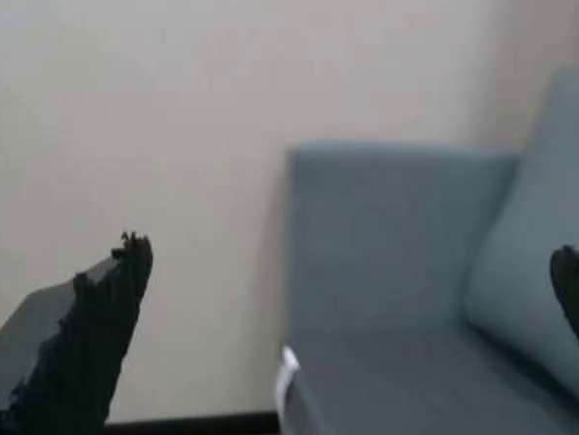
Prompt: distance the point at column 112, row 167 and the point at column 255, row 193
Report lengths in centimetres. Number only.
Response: 32.7

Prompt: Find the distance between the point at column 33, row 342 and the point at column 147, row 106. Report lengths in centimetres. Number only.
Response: 106.7

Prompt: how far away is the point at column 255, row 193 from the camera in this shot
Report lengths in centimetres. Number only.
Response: 115.3

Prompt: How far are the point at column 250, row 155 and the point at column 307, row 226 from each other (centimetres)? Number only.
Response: 21.3

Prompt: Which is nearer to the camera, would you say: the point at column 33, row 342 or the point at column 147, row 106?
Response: point at column 33, row 342

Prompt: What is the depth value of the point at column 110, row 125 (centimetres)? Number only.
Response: 109.0

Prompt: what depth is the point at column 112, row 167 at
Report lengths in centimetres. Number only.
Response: 110.1

